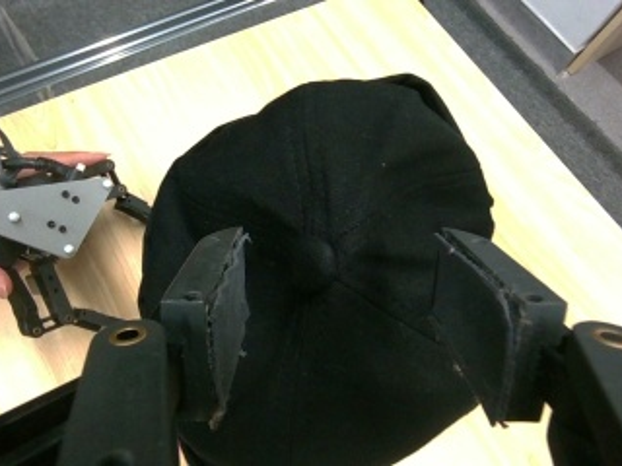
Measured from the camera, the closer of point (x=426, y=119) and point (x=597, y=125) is point (x=426, y=119).
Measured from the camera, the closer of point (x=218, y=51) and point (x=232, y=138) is point (x=232, y=138).
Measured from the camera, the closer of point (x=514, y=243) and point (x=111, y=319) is point (x=111, y=319).
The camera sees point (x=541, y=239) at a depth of 436 millimetres.
